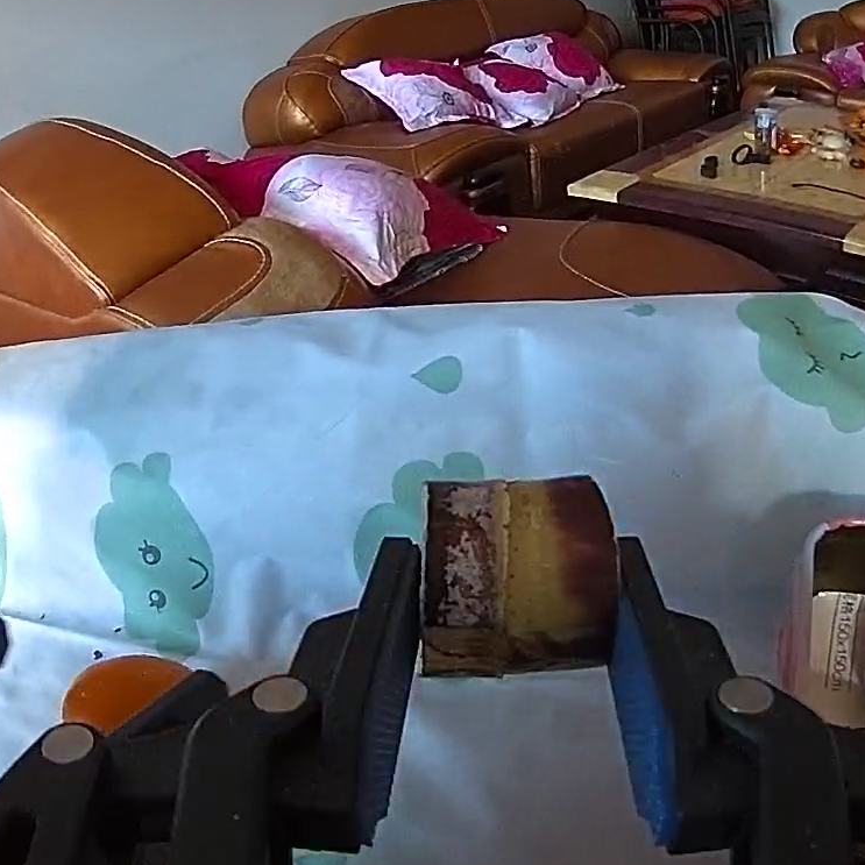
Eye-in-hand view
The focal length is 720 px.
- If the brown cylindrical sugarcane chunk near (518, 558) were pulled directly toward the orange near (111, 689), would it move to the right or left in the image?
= left
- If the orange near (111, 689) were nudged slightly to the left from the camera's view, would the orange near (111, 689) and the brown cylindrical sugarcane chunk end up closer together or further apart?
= further apart
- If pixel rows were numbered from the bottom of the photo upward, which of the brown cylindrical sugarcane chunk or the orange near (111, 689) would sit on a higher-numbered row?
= the brown cylindrical sugarcane chunk
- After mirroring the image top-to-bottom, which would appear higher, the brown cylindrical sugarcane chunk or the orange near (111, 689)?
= the orange
